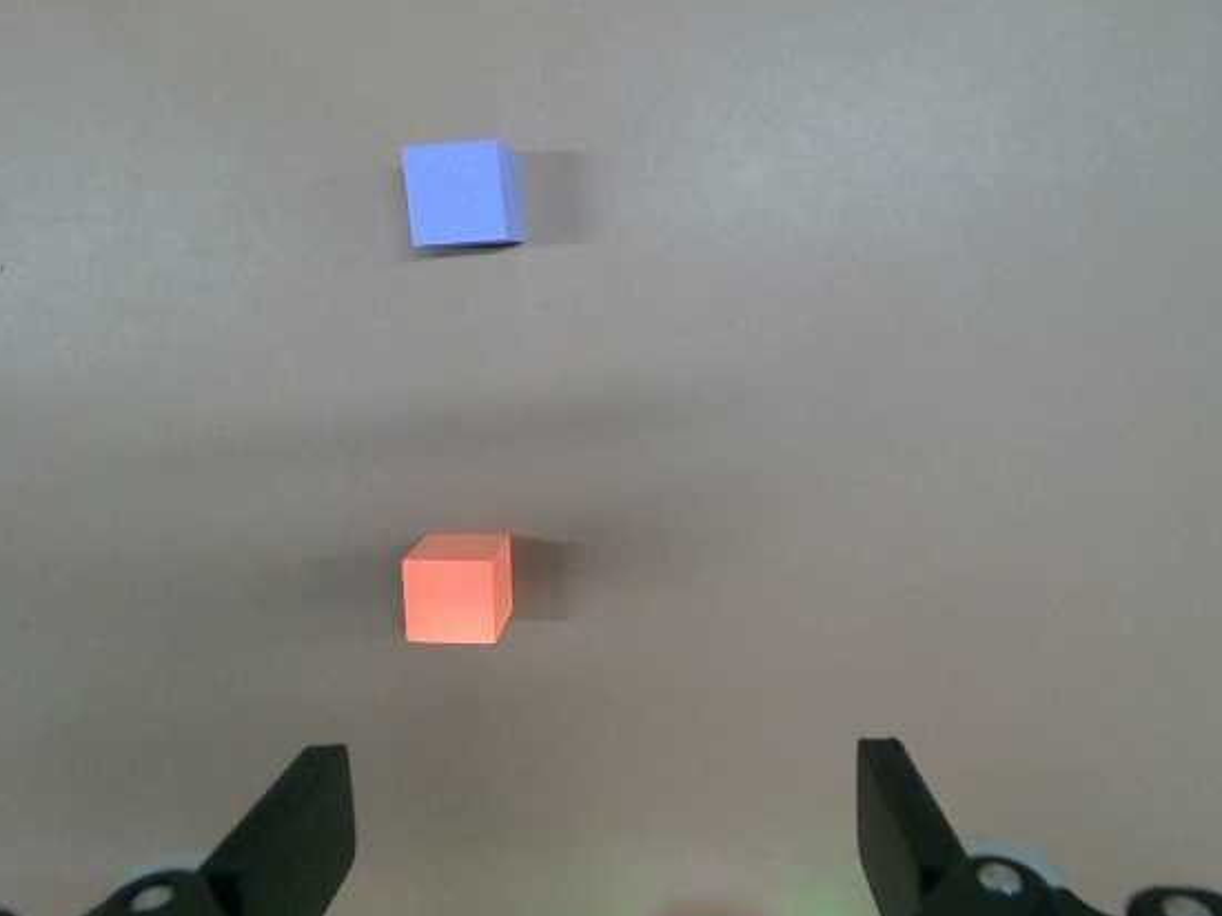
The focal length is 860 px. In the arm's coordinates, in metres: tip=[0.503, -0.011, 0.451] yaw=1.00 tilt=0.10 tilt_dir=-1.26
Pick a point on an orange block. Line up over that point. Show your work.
Orange block: pixel (457, 577)
Spot straight below the gripper: (681, 402)
Offset right in the image: about -0.151 m
Offset up in the image: about -0.110 m
Image right, in the arm's axes = (cos(yaw), sin(yaw)) = (cos(1.00), sin(1.00)) = (0.540, 0.841)
Image up, in the arm's axes = (-sin(yaw), cos(yaw)) = (-0.841, 0.540)
Move = offset right * image right + offset up * image up = -0.151 * (0.540, 0.841) + (-0.110) * (-0.841, 0.540) = (0.011, -0.186) m
Goal = tip + move = (0.503, -0.011) + (0.011, -0.186) = (0.514, -0.197) m
Distance to move = sqrt(0.011^2 + (-0.186)^2) = 0.186 m
Lined up before the move (within 0.02 m)? 0.186 >= 0.02, so no
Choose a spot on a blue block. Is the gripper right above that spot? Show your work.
Blue block: pixel (462, 185)
Spot straight below the gripper: (681, 402)
Offset right in the image: about -0.131 m
Offset up in the image: about 0.145 m
Image right, in the arm's axes = (cos(yaw), sin(yaw)) = (cos(1.00), sin(1.00)) = (0.540, 0.841)
Image up, in the arm's axes = (-sin(yaw), cos(yaw)) = (-0.841, 0.540)
Move = offset right * image right + offset up * image up = -0.131 * (0.540, 0.841) + 0.145 * (-0.841, 0.540) = (-0.193, -0.032) m
Goal = tip + move = (0.503, -0.011) + (-0.193, -0.032) = (0.310, -0.043) m
Distance to move = sqrt((-0.193)^2 + (-0.032)^2) = 0.196 m
Lined up (within 0.02 m)? 0.196 >= 0.02, so no
